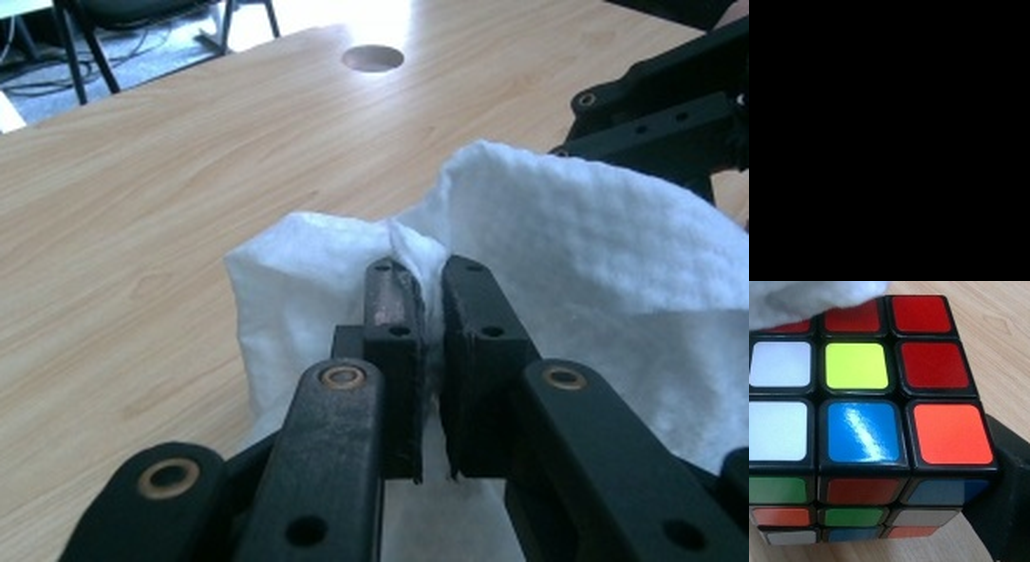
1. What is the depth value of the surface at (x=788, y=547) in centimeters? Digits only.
13.4
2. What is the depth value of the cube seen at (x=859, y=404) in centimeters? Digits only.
7.0
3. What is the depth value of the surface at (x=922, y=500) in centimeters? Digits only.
8.0
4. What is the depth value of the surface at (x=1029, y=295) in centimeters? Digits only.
25.9
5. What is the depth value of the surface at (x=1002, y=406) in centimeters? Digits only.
19.6
